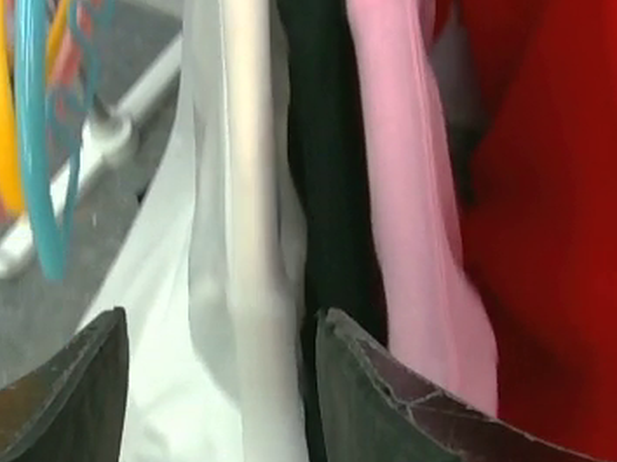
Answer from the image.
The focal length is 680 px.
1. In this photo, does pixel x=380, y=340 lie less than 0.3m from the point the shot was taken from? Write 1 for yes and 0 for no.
1
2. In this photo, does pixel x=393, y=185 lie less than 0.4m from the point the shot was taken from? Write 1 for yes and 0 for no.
1
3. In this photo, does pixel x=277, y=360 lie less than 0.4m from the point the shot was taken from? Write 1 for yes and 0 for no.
1
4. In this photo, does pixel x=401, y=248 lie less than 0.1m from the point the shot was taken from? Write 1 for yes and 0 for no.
0
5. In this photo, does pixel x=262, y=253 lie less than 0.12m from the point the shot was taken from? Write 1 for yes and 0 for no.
0
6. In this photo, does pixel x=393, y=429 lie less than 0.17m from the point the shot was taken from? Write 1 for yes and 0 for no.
1
